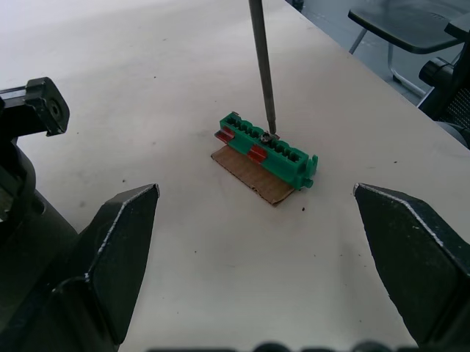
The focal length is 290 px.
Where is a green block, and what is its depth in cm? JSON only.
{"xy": [286, 161], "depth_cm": 11.6}
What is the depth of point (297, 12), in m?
0.244
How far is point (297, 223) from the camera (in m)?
0.114
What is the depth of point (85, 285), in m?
0.056
